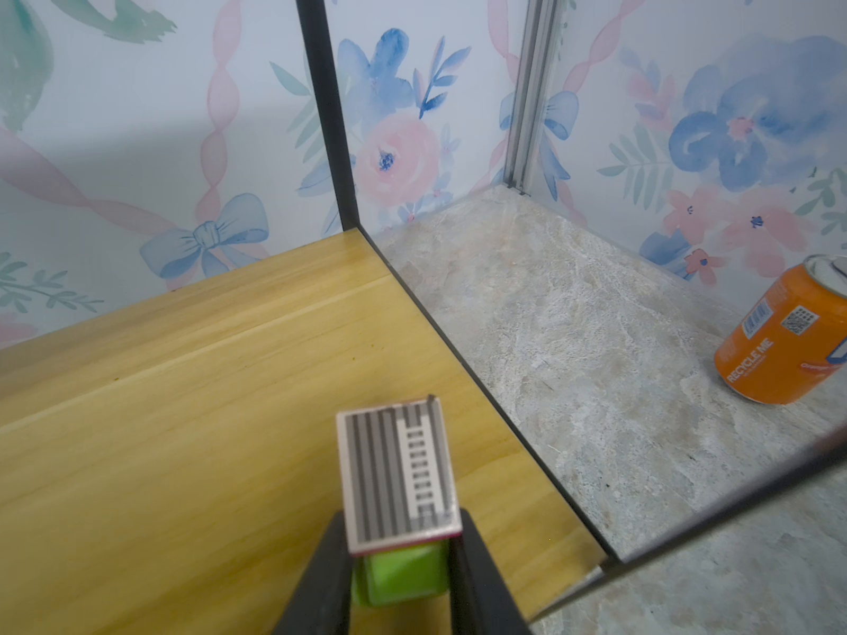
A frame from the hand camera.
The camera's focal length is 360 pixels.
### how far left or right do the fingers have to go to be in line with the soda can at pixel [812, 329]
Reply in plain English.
12.1 in to the right or so.

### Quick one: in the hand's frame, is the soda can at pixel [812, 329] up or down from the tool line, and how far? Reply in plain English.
It's 1.2 in down.

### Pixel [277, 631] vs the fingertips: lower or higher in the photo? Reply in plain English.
In the photo, pixel [277, 631] appears lower than the fingertips.

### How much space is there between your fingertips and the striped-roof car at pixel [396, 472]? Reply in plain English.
1.1 in in a straight line.

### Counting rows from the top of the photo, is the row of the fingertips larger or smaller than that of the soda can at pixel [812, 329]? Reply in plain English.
The row number is larger for the fingertips.

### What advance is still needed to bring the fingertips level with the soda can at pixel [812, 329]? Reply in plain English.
Roughly 6.6 in.

